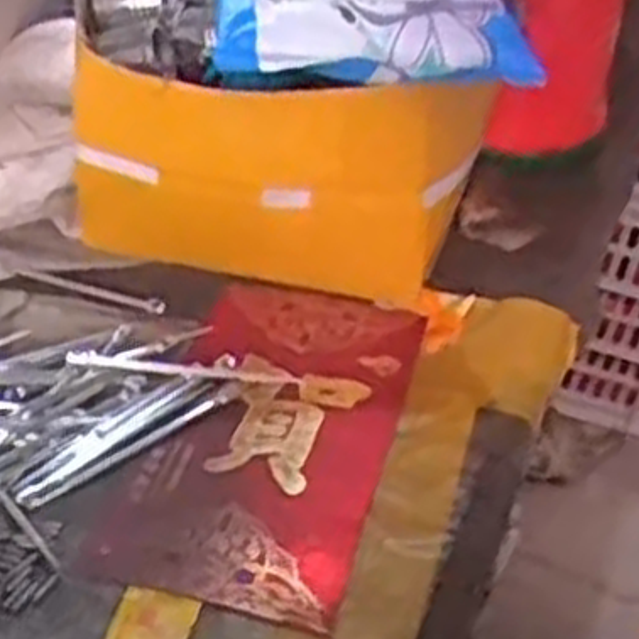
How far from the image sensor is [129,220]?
1.700ft

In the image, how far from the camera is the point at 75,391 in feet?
1.472

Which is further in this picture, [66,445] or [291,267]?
[291,267]

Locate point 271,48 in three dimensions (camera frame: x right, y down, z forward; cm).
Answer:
(-1.7, -9.2, 42.0)

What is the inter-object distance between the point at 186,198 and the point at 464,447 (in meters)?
0.151

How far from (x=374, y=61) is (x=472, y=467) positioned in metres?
0.145

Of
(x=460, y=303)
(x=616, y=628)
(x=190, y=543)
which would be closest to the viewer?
(x=190, y=543)

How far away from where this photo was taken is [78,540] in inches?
15.86

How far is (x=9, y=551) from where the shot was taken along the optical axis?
0.394 metres

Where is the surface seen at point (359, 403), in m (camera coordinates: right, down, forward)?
(0.015, 0.031, 0.461)

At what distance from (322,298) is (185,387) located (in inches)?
3.36

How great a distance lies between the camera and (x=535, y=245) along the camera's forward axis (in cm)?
56.3

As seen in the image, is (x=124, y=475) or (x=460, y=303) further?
(x=460, y=303)

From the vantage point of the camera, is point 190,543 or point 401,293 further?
point 401,293

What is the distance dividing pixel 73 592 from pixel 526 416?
0.615 feet

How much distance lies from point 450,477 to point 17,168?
255 millimetres

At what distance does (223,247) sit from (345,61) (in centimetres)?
11.7

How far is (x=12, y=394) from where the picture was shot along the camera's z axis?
0.445 metres

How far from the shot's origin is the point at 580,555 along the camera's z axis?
3.993 ft

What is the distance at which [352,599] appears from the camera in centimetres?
39.2

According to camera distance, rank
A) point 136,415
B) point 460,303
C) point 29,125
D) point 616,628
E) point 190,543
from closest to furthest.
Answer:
point 190,543
point 136,415
point 460,303
point 29,125
point 616,628

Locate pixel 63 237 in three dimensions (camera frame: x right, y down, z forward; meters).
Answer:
(-0.113, -0.036, 0.538)

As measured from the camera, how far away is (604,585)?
1205 mm
